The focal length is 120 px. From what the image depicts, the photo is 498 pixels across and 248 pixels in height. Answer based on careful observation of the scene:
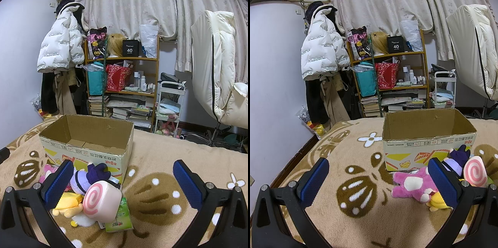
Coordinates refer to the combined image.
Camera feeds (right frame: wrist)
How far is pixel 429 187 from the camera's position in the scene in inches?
7.38

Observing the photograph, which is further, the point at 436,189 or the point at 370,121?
the point at 370,121

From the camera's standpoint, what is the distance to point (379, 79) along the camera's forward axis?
1.04 m

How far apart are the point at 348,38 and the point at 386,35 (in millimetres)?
353

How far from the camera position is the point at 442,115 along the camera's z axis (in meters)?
0.34

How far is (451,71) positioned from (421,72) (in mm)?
401

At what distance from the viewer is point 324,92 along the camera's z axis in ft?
3.35

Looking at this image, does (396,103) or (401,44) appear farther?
(396,103)

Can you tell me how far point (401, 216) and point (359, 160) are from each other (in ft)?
0.70

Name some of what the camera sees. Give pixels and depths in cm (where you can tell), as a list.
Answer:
- purple plush [456, 160]: 20.9 cm
- pink swirl roll cushion [476, 171]
- open cardboard box [427, 141]: 23.3 cm
- pink plush [410, 184]: 21.6 cm
- wall [265, 114]
- cluttered wooden shelf [391, 76]: 100.7 cm

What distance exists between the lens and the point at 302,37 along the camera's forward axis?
914 millimetres

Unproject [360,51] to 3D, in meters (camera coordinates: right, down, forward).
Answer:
(-0.127, -0.666, 0.936)

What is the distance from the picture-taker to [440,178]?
75 mm

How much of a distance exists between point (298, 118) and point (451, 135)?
4.200 ft

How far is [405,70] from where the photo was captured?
3.346 feet

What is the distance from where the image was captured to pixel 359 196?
0.26 meters

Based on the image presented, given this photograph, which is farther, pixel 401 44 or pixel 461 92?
pixel 461 92

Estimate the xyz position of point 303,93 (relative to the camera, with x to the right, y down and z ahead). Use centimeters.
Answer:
(-77.2, -33.0, 109.3)
